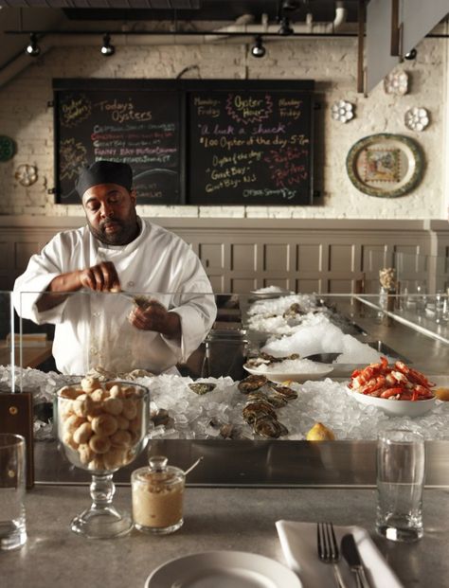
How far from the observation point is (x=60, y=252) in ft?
8.36

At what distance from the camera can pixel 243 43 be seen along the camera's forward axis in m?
6.57

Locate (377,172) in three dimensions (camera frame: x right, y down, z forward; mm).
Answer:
(1528, -1211, 6672)

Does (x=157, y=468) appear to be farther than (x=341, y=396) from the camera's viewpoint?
No

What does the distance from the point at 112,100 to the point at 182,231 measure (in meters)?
1.45

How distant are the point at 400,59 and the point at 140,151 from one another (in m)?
3.65

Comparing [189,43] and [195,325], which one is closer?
[195,325]

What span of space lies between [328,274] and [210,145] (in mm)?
1735

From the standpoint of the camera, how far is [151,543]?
983mm

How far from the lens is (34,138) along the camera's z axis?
6633mm

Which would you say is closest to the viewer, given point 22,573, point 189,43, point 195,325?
point 22,573

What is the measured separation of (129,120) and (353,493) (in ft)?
19.3

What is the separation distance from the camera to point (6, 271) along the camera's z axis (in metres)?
6.68

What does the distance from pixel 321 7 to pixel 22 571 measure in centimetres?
611

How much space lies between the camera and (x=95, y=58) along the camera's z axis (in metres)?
6.60

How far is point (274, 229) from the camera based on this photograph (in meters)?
6.64

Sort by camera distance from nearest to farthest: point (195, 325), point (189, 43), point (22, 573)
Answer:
point (22, 573) < point (195, 325) < point (189, 43)

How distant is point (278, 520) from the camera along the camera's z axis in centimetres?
107

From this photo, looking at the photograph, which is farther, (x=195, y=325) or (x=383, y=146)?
(x=383, y=146)

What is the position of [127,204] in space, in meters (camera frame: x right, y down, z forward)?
(-0.38, -0.35, 2.61)

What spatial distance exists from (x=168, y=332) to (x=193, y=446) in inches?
9.0

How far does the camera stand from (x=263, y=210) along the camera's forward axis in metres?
6.70

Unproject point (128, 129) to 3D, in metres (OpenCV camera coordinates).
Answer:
(-0.95, -1.62, 6.58)
